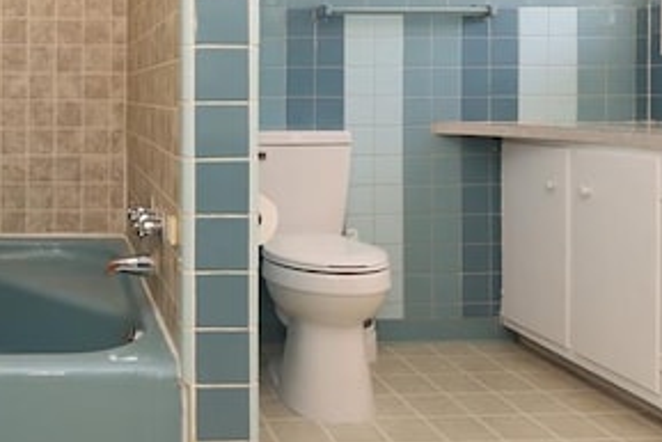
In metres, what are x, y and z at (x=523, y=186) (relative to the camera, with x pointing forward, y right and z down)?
(3.34, 0.66, -0.13)

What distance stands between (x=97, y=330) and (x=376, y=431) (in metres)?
0.80

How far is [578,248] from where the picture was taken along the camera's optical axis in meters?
3.00

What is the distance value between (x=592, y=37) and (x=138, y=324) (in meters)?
2.21

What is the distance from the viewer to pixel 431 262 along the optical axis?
11.6 ft

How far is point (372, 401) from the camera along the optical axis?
2.74 meters

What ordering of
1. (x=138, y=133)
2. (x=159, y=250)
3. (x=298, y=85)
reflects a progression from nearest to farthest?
(x=159, y=250) → (x=138, y=133) → (x=298, y=85)

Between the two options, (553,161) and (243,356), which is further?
(553,161)

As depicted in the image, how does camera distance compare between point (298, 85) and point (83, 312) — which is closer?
point (83, 312)

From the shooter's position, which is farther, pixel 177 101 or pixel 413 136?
pixel 413 136

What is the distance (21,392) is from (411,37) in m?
2.13

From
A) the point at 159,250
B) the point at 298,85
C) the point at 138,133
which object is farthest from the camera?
the point at 298,85

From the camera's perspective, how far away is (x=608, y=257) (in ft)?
9.29

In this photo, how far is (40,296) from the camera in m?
2.58

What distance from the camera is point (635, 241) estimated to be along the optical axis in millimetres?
2699

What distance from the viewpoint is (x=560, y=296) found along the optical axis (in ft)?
10.3

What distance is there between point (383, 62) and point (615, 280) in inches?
44.7

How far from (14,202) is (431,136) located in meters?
1.54

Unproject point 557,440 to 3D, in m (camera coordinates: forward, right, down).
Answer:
(2.58, 0.59, 0.57)

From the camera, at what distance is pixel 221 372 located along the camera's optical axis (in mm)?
1786

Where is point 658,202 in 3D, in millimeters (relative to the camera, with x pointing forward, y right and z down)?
(2593, 864, -56)

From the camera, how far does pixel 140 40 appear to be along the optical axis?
2.55 meters

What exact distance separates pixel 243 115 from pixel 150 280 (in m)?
0.78
